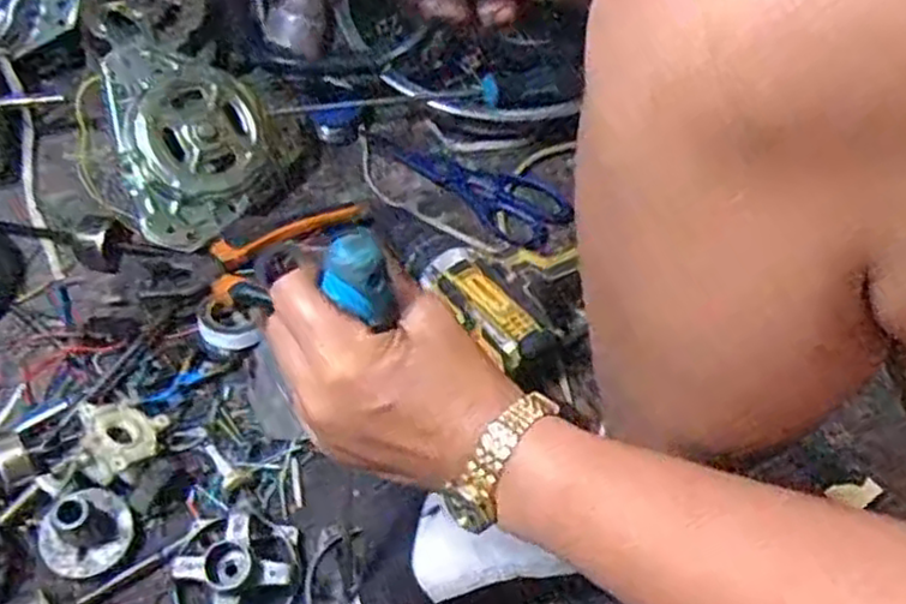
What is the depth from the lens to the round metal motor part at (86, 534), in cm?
52.7
